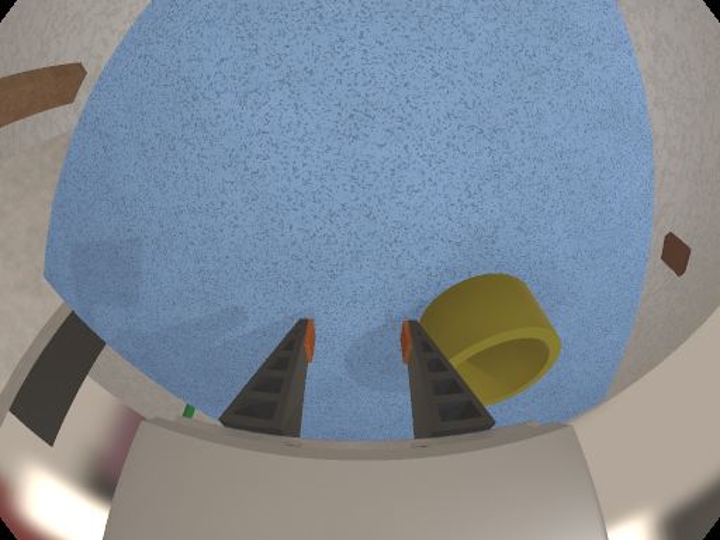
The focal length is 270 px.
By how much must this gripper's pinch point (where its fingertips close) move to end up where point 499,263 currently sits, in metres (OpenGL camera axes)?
(0.090, 0.031, -0.036)

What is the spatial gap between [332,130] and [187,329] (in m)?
0.197

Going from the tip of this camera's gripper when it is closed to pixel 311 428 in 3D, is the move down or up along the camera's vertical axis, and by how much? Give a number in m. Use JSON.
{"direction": "down", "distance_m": 0.178}

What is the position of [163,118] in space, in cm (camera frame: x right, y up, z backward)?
(-10.4, 8.1, -10.2)

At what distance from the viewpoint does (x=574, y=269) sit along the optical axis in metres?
0.159

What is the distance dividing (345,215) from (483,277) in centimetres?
9.4

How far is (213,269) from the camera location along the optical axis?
0.524ft

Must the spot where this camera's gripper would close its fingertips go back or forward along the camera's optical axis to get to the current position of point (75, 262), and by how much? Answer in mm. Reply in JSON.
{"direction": "forward", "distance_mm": 34}

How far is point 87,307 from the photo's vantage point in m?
0.190

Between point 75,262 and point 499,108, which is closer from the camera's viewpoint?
point 499,108

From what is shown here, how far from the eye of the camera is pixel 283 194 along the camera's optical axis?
0.434ft

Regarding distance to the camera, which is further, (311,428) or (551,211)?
(311,428)

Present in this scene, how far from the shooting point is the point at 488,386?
7.13 inches

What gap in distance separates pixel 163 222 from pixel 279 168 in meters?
0.088

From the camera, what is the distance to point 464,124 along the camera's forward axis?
0.110 meters

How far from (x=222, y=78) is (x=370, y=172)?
88 millimetres

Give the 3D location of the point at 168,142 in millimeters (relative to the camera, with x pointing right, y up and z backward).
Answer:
(-104, 69, -110)

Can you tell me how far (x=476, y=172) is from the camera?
0.124 meters

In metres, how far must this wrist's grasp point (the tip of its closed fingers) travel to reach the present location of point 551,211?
0.134

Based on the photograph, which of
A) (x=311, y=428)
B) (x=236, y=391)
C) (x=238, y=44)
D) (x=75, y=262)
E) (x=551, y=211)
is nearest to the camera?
(x=238, y=44)

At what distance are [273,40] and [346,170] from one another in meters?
0.074

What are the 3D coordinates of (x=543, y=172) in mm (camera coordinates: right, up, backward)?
(102, 54, -120)

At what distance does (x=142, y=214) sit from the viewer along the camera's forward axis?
0.441 ft

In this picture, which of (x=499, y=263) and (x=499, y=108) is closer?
(x=499, y=108)

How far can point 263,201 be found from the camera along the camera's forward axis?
0.440ft

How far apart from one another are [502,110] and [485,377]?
186 millimetres

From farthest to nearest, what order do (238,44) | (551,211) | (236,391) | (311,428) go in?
(311,428)
(236,391)
(551,211)
(238,44)
